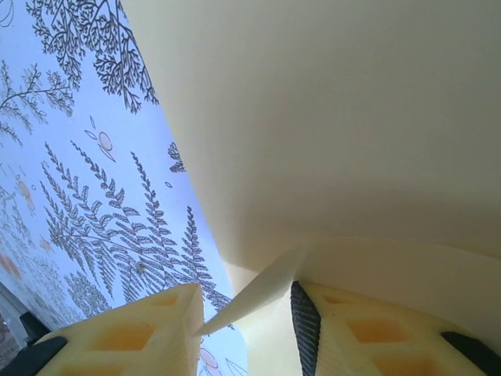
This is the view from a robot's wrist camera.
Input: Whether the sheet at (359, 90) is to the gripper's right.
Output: yes
